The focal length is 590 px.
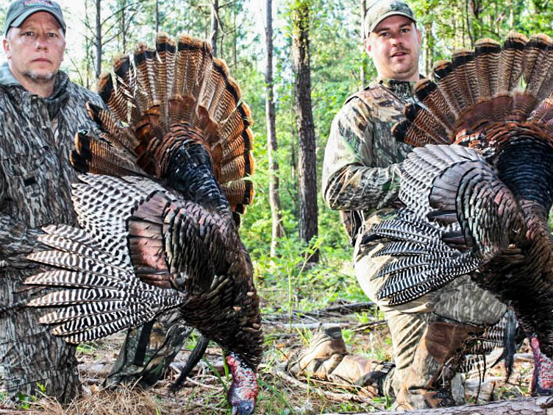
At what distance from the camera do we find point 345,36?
110 ft

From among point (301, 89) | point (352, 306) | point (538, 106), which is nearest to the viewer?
point (538, 106)

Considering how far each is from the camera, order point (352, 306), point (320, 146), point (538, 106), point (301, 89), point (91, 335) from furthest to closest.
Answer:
point (320, 146), point (301, 89), point (352, 306), point (538, 106), point (91, 335)

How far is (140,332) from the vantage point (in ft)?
11.7

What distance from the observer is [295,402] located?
11.3 ft

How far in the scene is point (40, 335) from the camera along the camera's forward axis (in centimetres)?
359

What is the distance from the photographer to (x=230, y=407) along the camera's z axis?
10.3 feet

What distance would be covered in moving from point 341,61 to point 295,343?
2865 cm

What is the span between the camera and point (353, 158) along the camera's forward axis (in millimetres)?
3365

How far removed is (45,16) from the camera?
3.59 metres

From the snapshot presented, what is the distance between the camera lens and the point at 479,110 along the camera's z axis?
3.23 metres

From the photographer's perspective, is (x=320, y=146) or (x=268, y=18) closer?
(x=268, y=18)

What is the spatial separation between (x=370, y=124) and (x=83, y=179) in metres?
1.66

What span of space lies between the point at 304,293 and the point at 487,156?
193 inches

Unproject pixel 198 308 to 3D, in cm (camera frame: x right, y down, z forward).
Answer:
(-38, 49, 281)

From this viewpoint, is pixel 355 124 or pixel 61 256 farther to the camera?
pixel 355 124

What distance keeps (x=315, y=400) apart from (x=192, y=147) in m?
1.70

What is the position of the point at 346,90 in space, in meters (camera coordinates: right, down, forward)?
(1.41, -2.36, 11.78)

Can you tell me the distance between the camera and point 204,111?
3291 mm

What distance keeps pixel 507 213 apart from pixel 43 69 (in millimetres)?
2790

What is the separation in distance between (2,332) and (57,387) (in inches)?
19.2

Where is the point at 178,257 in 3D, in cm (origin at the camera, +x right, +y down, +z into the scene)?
(-47, 24, 278)

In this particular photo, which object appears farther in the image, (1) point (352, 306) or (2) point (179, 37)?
(1) point (352, 306)
